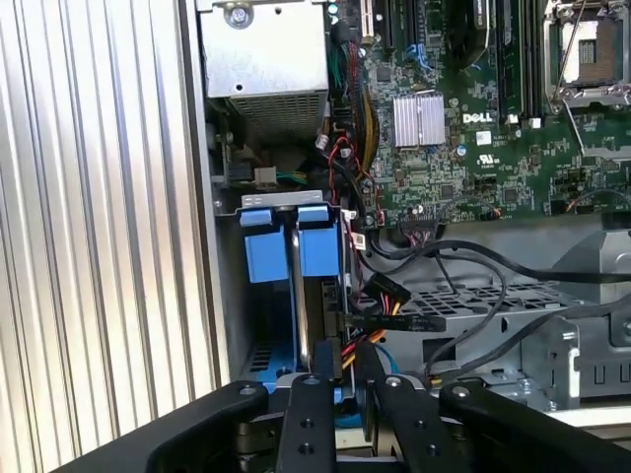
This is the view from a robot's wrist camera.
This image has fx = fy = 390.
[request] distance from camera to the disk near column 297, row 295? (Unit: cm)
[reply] 22.5 centimeters.
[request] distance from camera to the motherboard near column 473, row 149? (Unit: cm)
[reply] 34.7 centimeters.
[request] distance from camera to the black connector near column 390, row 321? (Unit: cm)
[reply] 19.8 centimeters.
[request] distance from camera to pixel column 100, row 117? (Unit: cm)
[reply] 35.9 centimeters.
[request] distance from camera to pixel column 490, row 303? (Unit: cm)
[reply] 31.0 centimeters.
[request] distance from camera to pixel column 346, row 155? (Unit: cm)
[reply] 30.7 centimeters.
